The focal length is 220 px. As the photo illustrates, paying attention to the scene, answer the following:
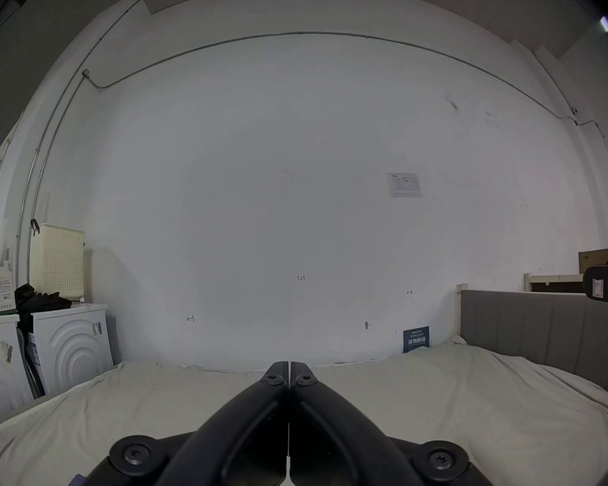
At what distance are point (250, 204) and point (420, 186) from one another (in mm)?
1048

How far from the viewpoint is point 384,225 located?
1.227m

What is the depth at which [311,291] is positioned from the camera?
115.4cm

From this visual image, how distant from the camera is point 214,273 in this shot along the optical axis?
1.158 metres

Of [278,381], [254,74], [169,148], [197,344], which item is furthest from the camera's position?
[254,74]

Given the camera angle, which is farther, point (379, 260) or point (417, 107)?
point (417, 107)

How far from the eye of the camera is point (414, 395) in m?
0.596

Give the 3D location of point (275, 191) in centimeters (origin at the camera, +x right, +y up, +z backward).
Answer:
(-15.7, 29.4, -124.0)

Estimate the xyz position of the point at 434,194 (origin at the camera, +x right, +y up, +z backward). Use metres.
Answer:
(0.840, 0.328, -1.270)

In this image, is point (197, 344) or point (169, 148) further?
point (169, 148)

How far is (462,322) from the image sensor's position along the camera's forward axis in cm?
101.8

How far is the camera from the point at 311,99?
1355 millimetres

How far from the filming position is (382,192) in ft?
4.131

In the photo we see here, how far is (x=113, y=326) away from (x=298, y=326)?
4.234 feet

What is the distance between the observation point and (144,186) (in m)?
1.237

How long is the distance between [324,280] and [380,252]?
1.152ft

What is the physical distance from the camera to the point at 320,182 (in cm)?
125.7

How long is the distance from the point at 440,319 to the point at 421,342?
18.4cm

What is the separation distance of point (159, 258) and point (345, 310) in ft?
3.710

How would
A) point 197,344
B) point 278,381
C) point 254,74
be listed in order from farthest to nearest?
point 254,74
point 197,344
point 278,381

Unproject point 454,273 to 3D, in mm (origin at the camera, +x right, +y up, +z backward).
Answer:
(944, -167, -1190)

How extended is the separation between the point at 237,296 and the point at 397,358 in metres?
0.915
